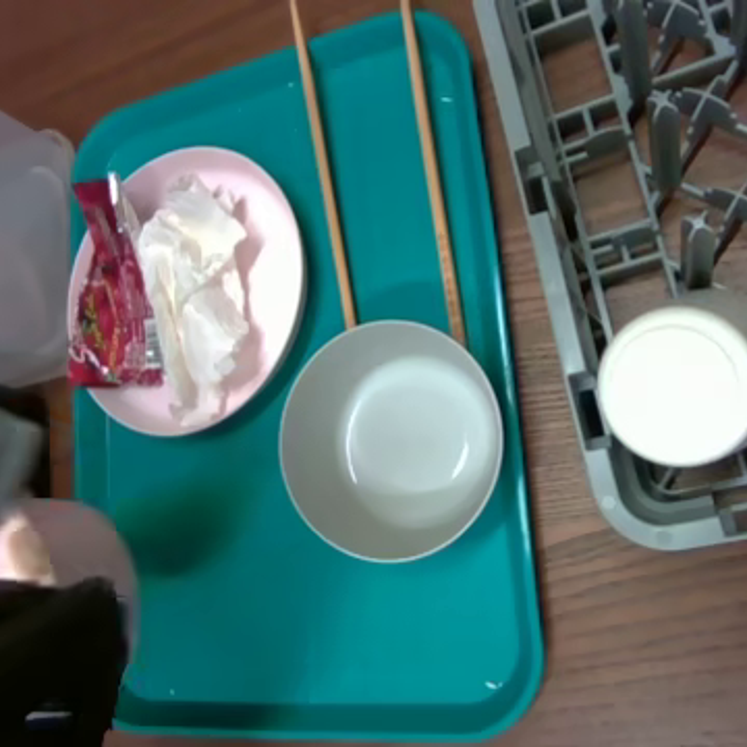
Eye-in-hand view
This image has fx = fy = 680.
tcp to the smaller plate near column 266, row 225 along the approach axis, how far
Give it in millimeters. 348 millimeters
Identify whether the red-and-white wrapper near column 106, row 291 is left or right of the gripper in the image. left
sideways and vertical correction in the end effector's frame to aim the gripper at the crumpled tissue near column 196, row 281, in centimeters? left by 16.0 centimeters / down by 5.5 centimeters
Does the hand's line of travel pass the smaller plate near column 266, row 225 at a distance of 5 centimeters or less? no
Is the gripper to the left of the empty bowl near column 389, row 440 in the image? no
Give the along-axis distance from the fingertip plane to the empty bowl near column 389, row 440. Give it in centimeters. 25.7 centimeters
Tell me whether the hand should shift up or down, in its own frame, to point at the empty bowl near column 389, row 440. down
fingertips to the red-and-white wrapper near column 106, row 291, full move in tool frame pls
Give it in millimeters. left by 222 millimeters / down by 64 millimeters / forward by 348 millimeters
